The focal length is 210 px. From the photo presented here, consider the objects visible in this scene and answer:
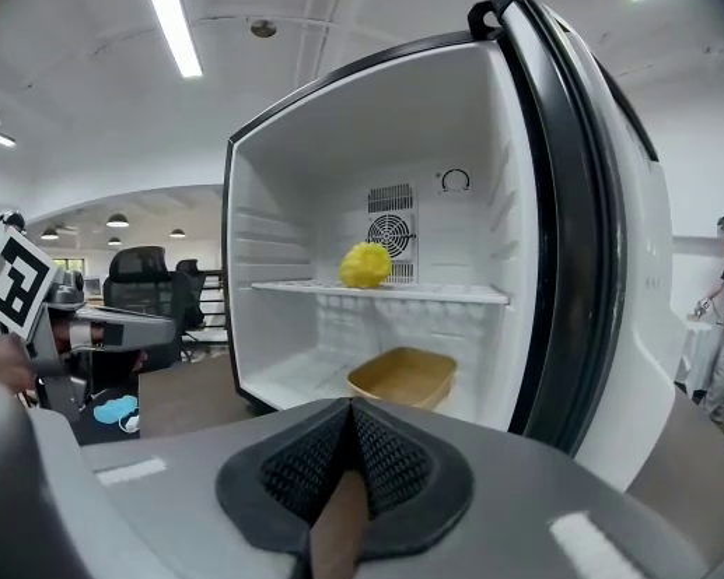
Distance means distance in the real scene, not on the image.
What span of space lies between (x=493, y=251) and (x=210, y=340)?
331.3cm

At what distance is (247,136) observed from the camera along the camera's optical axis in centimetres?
26.2

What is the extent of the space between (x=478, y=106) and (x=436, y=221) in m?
0.19

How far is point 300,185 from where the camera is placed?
40.8 centimetres

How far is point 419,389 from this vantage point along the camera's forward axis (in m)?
0.31

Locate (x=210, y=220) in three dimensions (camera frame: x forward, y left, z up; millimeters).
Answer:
(3306, 2798, 1293)

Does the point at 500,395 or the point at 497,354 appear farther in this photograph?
the point at 497,354

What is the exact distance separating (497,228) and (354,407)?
0.26 meters

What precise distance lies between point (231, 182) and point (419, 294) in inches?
13.06

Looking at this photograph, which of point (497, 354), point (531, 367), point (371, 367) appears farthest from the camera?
point (371, 367)

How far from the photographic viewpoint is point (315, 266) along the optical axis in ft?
1.54

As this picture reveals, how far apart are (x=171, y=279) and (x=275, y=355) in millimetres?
897

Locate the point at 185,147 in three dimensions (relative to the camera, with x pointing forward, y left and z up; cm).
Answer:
(200.4, 236.1, 193.1)

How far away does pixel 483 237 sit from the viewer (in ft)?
1.03

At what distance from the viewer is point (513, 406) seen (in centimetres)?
13.7

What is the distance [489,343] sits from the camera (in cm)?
29.1

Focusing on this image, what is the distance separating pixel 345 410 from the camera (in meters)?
0.10

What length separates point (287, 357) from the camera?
0.41 m

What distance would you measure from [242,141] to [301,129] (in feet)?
0.34

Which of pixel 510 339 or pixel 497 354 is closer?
pixel 510 339

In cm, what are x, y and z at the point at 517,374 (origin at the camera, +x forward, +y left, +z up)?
(13.6, -11.9, -6.4)

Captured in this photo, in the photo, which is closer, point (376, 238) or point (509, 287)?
point (509, 287)

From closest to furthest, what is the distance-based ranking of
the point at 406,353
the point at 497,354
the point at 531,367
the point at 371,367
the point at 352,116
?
the point at 531,367
the point at 497,354
the point at 352,116
the point at 371,367
the point at 406,353
